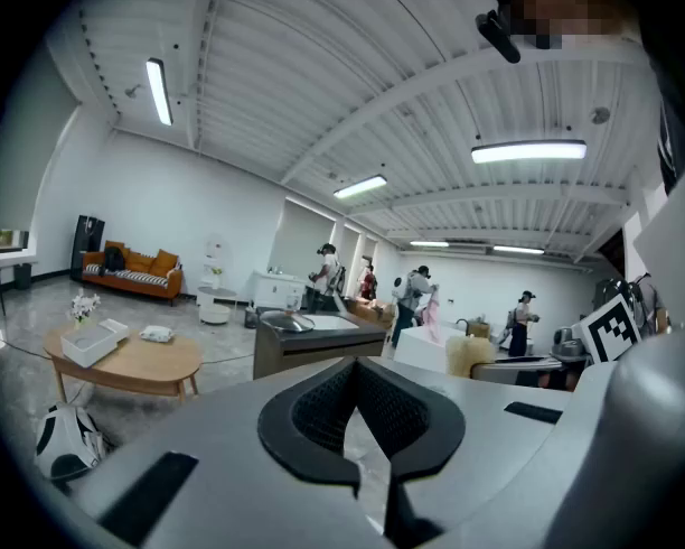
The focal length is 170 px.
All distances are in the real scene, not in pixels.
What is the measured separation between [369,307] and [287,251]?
2.366 metres

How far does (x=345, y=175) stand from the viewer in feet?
9.486

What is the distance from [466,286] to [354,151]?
4516 mm

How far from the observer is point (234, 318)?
2489 millimetres

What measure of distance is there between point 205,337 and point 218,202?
2.463m

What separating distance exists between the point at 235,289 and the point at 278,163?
2.610 meters

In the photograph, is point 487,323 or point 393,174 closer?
point 393,174

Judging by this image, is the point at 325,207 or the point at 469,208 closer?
the point at 469,208

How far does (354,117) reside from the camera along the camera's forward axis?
148.0 cm

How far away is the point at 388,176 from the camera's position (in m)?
2.586

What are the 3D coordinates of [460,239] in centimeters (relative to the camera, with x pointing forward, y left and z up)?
(411.6, -331.3, 99.6)

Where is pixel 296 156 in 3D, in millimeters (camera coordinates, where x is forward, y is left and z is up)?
(2556, 826, 2039)

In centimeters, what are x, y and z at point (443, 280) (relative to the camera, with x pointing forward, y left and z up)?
(472.1, -310.5, -19.6)

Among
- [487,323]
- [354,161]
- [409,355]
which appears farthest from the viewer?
[487,323]

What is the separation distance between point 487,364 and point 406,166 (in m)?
2.807

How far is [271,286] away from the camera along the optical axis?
3.185m

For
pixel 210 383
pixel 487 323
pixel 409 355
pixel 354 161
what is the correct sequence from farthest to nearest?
pixel 487 323 > pixel 354 161 > pixel 409 355 > pixel 210 383

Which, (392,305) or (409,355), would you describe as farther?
(392,305)

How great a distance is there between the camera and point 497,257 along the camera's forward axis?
350.3 cm

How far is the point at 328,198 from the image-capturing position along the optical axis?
3979mm

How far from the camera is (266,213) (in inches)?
132.75

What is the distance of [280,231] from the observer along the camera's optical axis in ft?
12.038

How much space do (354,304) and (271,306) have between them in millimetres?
2017
